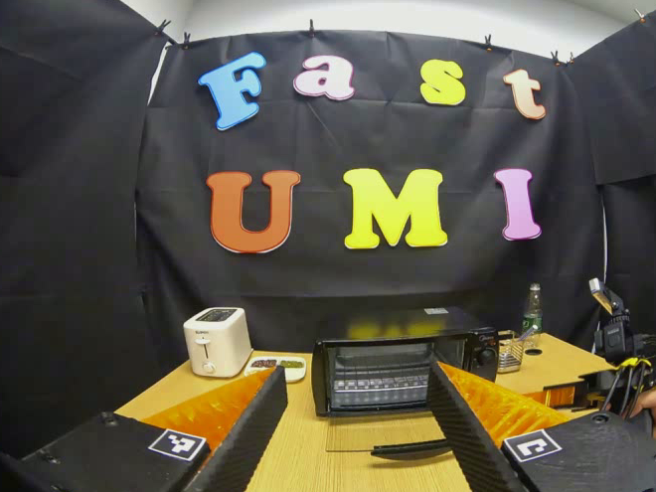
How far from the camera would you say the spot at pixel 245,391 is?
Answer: 4.7in
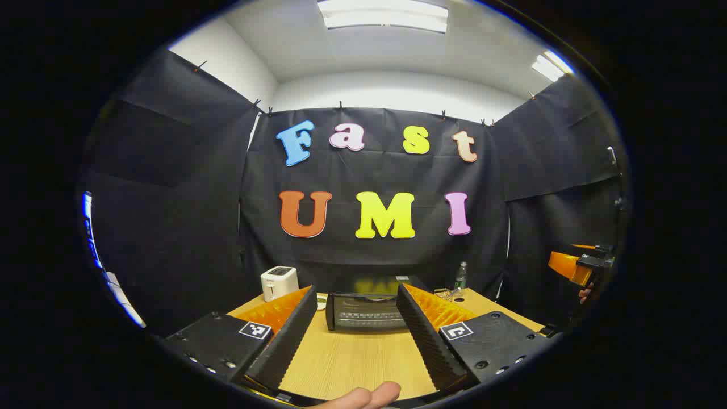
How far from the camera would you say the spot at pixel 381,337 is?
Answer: 16.5in
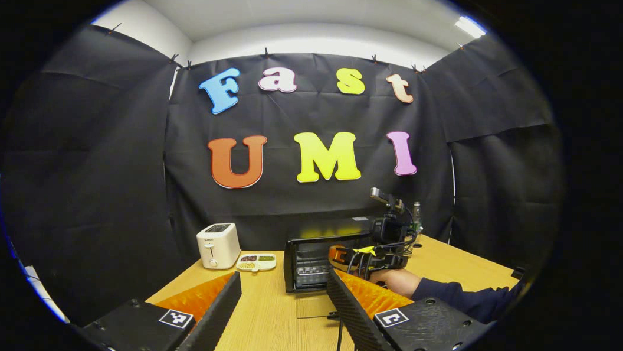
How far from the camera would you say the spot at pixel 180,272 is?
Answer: 26.6in
